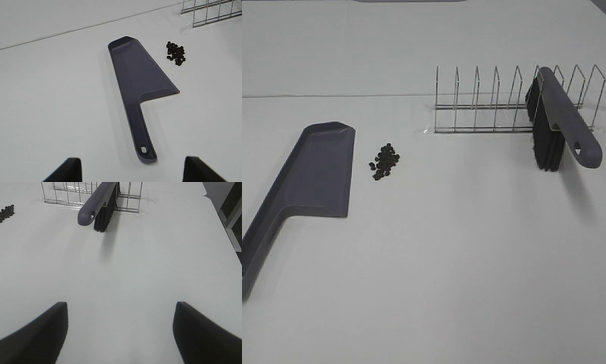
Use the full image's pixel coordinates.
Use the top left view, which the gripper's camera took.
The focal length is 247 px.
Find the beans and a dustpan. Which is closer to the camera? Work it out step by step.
Beans: pixel (176, 53), depth ≈ 58.8 cm
Dustpan: pixel (137, 85), depth ≈ 52.7 cm
Compare the depths: 52.7 < 58.8
Closer: dustpan
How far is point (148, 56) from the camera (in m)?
0.590
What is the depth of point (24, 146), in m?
0.454
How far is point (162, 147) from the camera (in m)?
0.426
